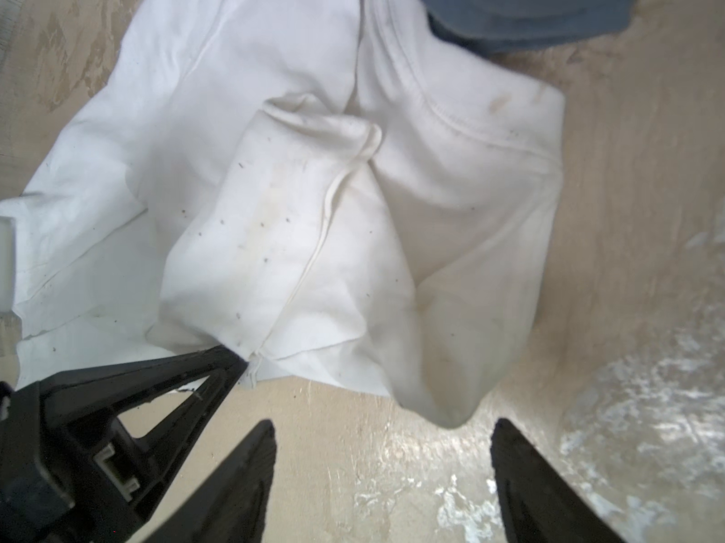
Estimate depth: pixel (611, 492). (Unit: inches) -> 4.1 inches
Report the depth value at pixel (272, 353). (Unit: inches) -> 6.5 inches
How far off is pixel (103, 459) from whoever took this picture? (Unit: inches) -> 5.2 inches
